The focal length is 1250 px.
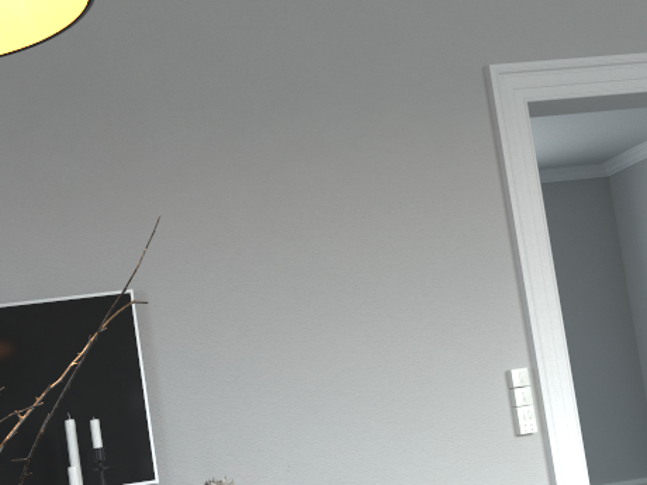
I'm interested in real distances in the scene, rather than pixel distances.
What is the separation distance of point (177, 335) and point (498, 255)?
1131 mm

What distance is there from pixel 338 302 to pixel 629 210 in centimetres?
586

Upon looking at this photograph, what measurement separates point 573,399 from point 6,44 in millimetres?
2854

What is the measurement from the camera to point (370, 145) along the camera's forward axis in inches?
166

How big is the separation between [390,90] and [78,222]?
3.76ft

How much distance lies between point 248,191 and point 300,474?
0.93 m

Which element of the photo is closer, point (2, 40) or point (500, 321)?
point (2, 40)

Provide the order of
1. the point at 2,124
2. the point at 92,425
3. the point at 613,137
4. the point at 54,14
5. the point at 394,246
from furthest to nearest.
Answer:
the point at 613,137 > the point at 394,246 > the point at 2,124 > the point at 92,425 > the point at 54,14

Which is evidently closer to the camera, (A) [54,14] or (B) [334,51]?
(A) [54,14]

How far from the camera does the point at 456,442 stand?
4.10 metres

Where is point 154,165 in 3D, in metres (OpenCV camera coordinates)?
(-0.54, -0.25, 3.99)

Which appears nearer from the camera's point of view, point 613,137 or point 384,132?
point 384,132

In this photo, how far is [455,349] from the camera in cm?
415

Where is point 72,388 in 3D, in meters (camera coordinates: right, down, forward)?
(-0.77, 0.45, 3.76)

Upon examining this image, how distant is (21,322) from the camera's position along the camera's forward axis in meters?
3.76

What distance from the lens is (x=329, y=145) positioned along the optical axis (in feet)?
13.7

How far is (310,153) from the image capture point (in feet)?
13.6

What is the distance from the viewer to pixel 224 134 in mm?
4077

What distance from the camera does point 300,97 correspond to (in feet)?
13.7

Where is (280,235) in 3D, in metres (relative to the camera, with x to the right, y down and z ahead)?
(-0.14, -0.02, 4.06)

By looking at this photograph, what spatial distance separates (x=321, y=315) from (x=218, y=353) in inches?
14.3

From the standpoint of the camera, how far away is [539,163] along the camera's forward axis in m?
9.26

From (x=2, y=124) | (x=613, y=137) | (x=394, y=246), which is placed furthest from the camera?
(x=613, y=137)
